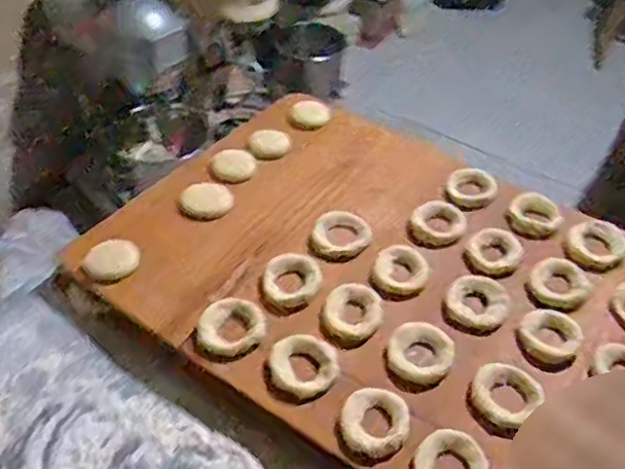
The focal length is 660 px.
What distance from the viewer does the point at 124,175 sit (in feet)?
6.177

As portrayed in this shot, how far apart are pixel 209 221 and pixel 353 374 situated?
0.905ft

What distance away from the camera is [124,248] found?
720mm

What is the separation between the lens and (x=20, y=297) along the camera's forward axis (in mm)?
746

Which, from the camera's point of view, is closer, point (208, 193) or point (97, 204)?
point (208, 193)

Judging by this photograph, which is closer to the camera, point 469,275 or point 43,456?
point 43,456

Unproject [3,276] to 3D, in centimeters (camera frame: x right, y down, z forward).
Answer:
(-81.0, 10.9, 176.6)

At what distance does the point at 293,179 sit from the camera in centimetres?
83.3

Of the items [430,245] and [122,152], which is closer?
[430,245]

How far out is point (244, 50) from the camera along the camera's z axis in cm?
192.8

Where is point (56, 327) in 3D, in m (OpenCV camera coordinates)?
(-0.271, 0.098, 0.708)

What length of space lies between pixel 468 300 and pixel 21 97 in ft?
4.889

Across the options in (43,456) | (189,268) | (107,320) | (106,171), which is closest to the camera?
(43,456)

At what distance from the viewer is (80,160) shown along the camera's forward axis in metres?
1.846

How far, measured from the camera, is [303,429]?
0.599 m

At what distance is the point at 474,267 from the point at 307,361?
0.739 ft

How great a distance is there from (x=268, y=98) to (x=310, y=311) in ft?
5.031

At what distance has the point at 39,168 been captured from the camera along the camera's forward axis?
185.5cm

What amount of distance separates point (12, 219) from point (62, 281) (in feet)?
4.299

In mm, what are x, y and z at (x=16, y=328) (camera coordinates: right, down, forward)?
(-311, 99, 708)

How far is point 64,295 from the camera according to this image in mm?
741

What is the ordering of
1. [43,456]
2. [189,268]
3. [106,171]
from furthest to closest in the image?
[106,171], [189,268], [43,456]
